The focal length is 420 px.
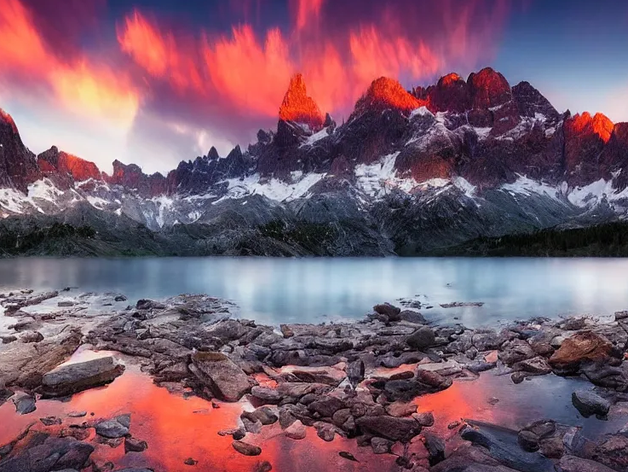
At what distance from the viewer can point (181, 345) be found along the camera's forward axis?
90.0ft

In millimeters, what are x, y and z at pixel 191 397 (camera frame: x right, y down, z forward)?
(-5436, 7249, 19188)

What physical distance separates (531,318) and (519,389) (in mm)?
23763

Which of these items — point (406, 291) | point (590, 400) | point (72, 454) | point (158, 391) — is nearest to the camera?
point (72, 454)

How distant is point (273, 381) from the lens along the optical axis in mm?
20862

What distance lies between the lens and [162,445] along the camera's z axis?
581 inches

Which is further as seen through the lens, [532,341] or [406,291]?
[406,291]

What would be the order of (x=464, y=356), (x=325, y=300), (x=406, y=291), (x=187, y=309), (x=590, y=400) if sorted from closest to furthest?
(x=590, y=400), (x=464, y=356), (x=187, y=309), (x=325, y=300), (x=406, y=291)

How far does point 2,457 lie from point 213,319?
89.0ft

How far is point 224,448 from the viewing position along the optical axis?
14498 millimetres

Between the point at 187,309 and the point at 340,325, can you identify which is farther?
the point at 187,309

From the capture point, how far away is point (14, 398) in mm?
18874

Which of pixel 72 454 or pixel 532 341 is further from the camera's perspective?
pixel 532 341

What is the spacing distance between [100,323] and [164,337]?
10.8 metres

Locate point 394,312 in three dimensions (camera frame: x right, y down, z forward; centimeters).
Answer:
(755, 715, 3814)

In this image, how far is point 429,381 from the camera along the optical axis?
19316 mm

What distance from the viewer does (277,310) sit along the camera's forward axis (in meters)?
49.7

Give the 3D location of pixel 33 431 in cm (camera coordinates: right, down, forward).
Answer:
(-974, 685, 1538)

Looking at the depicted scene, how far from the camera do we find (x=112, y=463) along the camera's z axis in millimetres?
13550

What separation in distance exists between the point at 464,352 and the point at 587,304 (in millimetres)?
35603

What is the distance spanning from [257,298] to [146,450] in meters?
48.5

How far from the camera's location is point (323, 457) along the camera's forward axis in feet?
44.8

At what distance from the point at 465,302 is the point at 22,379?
4720 cm
